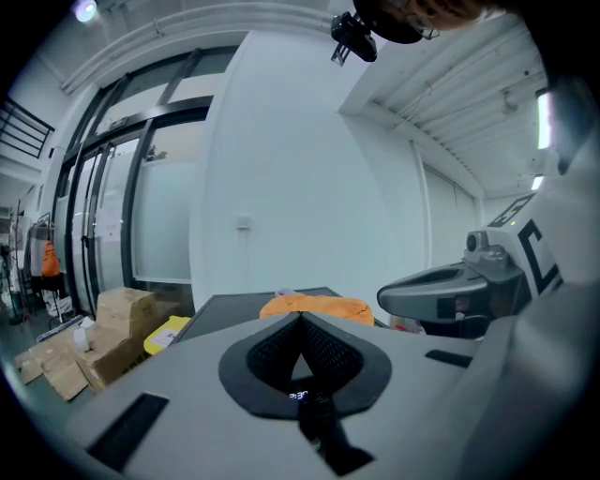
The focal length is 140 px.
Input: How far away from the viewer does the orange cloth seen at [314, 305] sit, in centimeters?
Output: 42.9 centimeters.
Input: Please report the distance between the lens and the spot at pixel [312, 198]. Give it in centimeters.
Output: 104.3 centimeters.
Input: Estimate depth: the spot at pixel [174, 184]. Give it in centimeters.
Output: 106.1 centimeters.
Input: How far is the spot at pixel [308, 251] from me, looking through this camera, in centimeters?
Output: 102.7 centimeters.
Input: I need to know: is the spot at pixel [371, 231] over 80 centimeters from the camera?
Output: Yes.
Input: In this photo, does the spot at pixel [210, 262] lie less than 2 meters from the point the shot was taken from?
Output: Yes.
